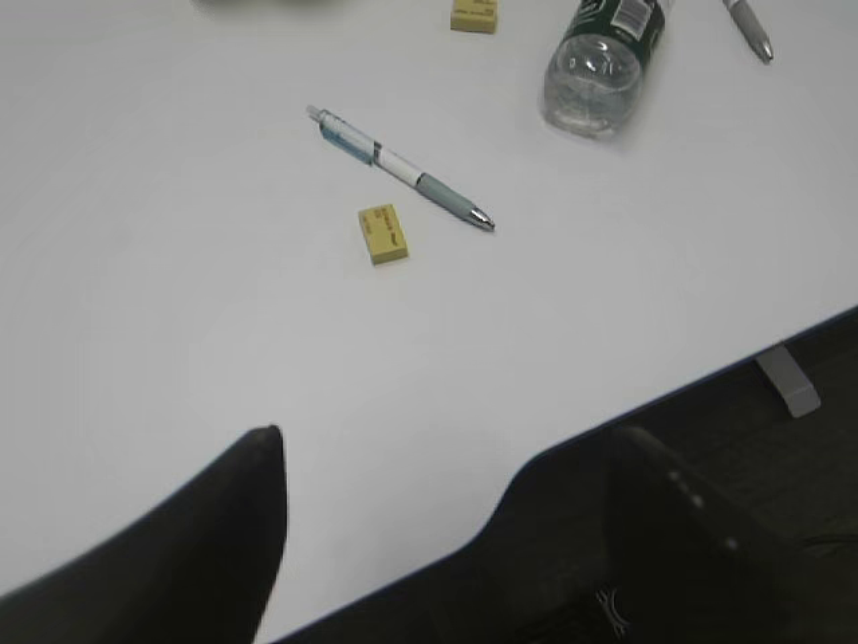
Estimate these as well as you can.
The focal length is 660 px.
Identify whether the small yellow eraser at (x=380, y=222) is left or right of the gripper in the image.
left
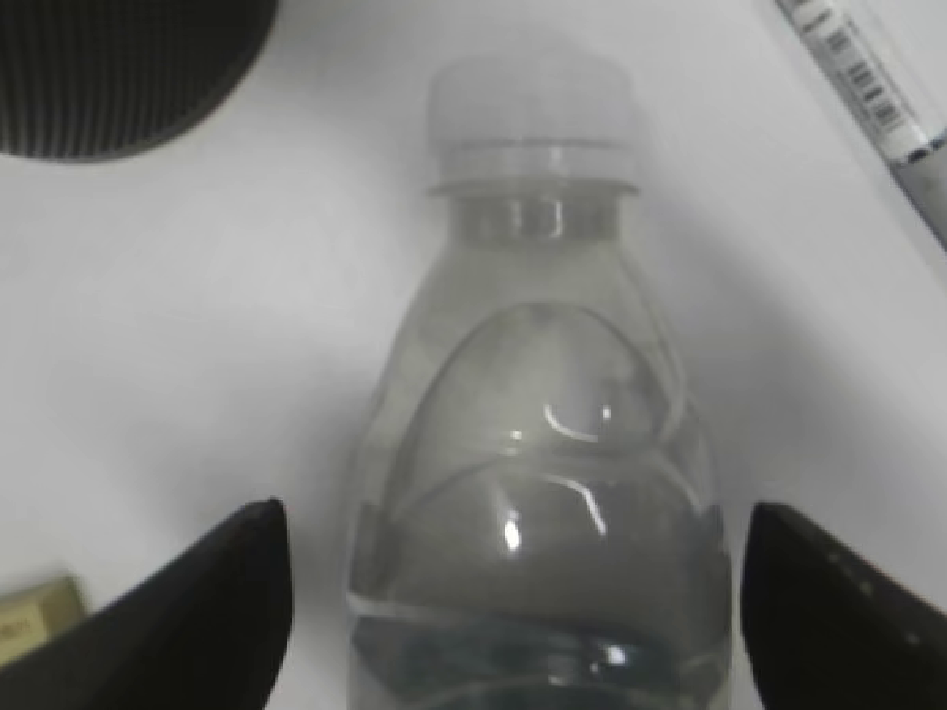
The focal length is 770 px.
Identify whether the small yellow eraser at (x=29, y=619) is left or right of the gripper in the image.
left
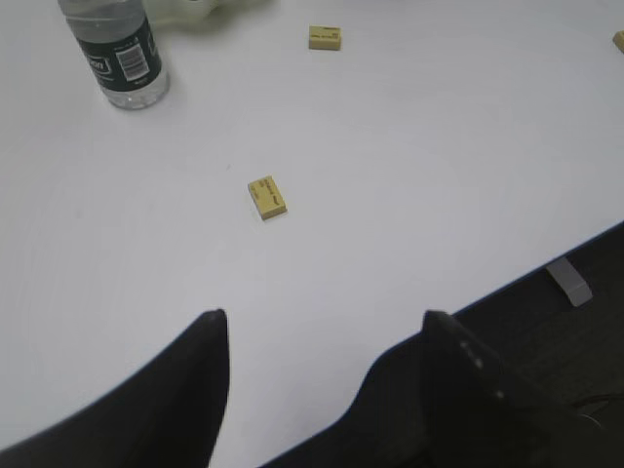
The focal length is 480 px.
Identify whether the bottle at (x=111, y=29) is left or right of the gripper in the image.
left
